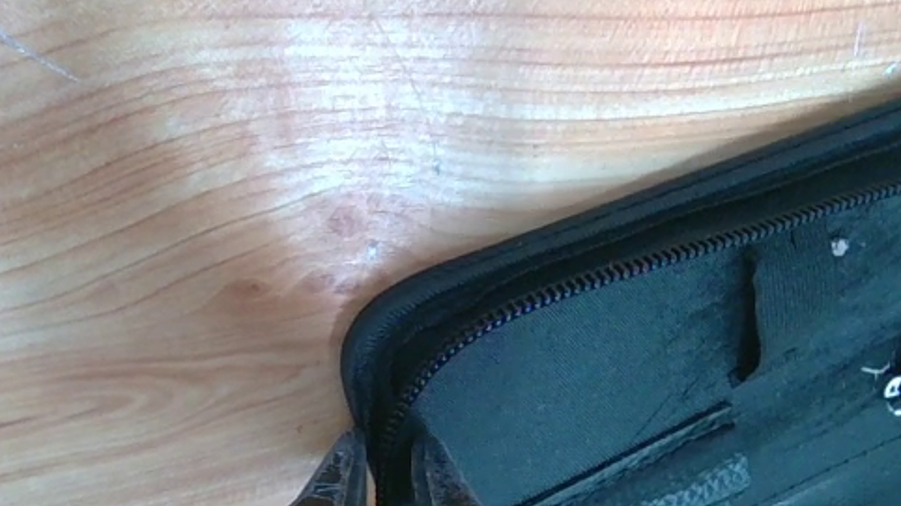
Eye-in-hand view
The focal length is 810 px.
<question>The case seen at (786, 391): still ahead of the fingertips after they advance 10 millimetres in the direction they face? Answer yes or no.</question>
<answer>Yes</answer>
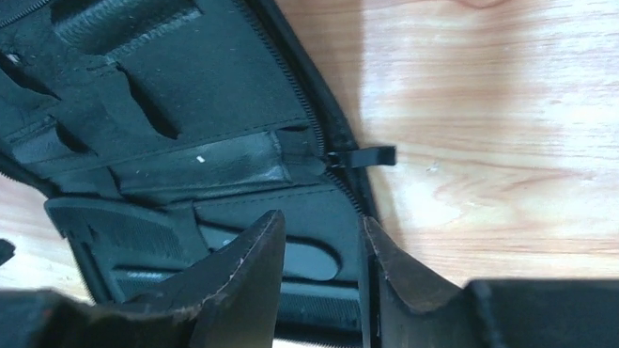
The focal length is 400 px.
<question>The black case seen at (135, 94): still ahead of the fingertips after they advance 30 millimetres in the direction they face? Answer yes or no.</question>
<answer>Yes</answer>
